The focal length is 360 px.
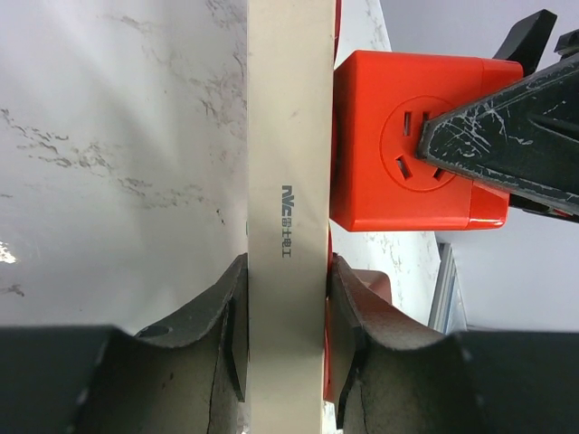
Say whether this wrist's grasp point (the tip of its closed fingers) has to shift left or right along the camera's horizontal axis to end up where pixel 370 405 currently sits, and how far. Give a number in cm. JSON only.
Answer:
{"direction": "right", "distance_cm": 1.7}

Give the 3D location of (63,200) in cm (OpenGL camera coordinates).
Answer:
(-7.5, 0.6, -11.4)

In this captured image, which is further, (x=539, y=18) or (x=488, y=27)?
(x=488, y=27)

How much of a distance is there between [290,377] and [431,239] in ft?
1.493

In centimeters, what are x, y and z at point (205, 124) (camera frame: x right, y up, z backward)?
(-4.1, 4.4, -16.5)

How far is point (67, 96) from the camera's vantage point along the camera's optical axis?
11.5cm

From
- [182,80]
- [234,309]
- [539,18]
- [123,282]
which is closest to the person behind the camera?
[234,309]

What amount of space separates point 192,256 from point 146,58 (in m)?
0.083

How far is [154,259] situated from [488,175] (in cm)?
12.6

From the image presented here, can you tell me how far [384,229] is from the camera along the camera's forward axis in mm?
123

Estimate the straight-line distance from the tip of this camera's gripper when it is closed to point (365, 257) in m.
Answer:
0.186

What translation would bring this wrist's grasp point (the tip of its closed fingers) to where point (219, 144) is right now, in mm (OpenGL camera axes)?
(-35, 55, -23)

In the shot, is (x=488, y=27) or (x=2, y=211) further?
(x=488, y=27)

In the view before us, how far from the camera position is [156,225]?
14.3 centimetres

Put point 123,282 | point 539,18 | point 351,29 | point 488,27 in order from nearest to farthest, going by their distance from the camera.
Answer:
point 123,282
point 539,18
point 351,29
point 488,27

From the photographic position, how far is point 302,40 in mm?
112

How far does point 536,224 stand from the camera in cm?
55.4

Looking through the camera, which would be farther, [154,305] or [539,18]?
[539,18]

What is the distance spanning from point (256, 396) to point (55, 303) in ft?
0.249

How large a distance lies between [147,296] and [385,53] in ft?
0.406

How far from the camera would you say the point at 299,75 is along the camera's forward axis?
0.114 m

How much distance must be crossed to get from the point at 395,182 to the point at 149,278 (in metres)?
0.100

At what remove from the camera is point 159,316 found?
14.4 centimetres

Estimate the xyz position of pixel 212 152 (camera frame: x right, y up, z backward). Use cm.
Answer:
(-3.9, 3.1, -16.8)

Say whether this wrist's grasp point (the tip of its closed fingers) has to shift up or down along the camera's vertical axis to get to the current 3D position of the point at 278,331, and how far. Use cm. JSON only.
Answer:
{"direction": "down", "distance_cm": 2.2}

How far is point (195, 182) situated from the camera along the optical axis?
16.0 centimetres

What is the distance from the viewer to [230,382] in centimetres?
9.3
